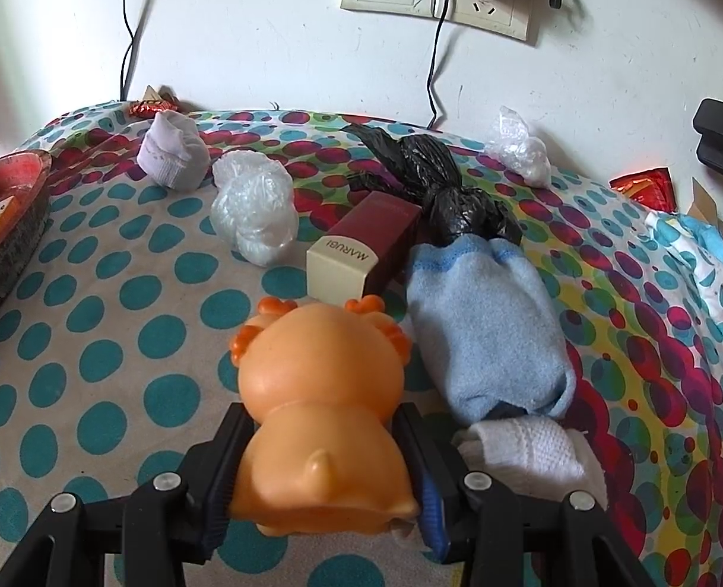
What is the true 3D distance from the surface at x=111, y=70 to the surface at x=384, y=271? About 46.6 centimetres
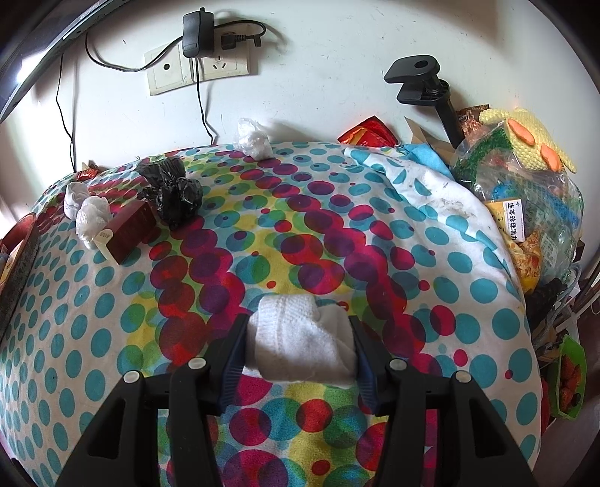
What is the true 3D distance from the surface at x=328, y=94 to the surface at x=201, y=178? About 22.0 centimetres
